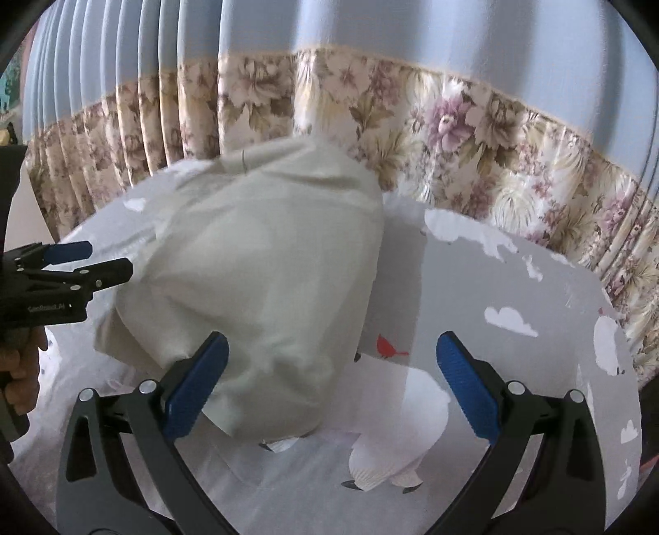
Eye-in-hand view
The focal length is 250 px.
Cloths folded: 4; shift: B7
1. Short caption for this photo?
Pale cloth on a printed grey surface
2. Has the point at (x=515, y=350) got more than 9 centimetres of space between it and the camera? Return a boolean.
true
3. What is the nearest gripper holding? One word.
Nothing
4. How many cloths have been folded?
4 cloths have been folded.
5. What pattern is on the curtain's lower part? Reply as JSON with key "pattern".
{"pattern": "floral"}
